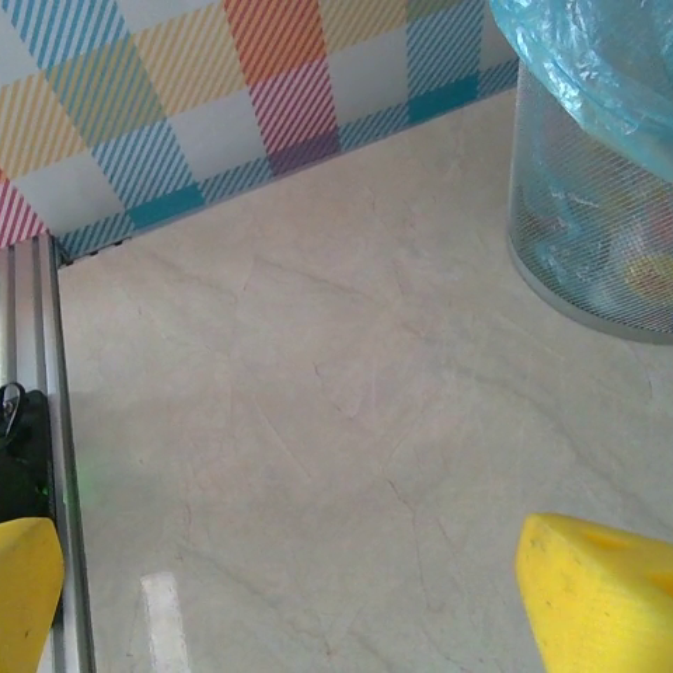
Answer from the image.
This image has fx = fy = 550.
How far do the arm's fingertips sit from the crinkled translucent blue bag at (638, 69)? 10.4 inches
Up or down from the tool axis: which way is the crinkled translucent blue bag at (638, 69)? up
